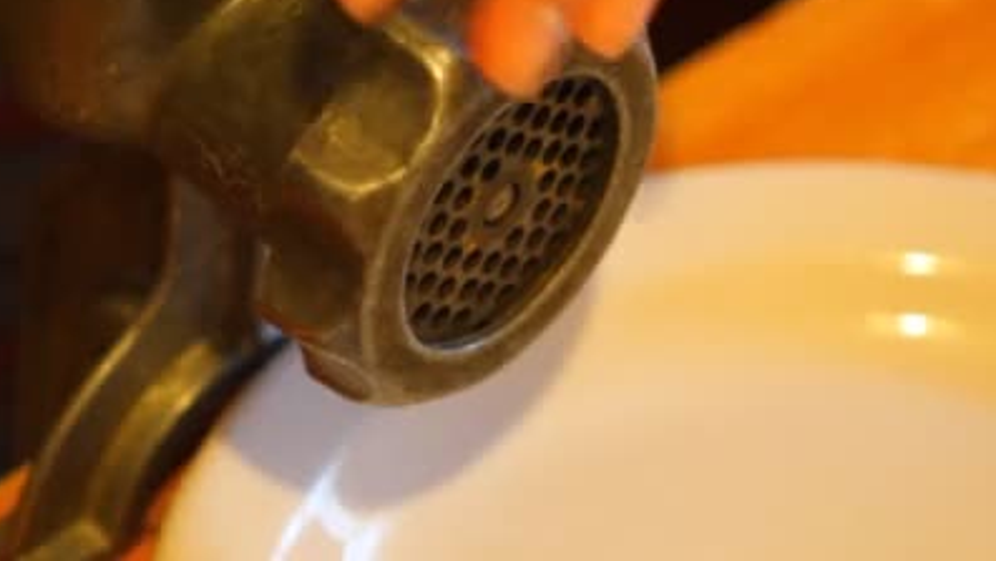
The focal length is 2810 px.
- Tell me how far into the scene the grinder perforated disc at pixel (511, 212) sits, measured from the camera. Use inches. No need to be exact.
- approximately 17 in
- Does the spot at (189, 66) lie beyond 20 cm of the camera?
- yes
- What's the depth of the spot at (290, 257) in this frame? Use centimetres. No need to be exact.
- approximately 42 cm
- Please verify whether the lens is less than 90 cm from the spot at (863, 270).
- yes
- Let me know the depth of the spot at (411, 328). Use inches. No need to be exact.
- approximately 17 in
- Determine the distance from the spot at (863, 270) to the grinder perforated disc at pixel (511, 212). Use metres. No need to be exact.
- approximately 0.11 m
